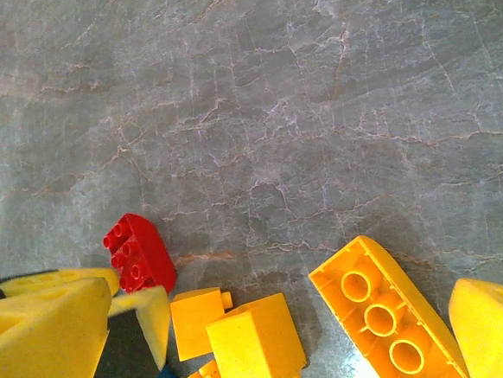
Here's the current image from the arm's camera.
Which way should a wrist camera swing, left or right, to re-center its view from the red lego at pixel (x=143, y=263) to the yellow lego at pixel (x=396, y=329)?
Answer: right
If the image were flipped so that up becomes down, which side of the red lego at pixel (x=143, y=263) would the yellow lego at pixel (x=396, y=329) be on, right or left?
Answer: right
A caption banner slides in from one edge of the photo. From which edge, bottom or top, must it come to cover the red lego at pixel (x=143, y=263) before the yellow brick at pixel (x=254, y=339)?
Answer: top
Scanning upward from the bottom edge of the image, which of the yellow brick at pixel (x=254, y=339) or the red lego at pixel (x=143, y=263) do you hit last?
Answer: the red lego
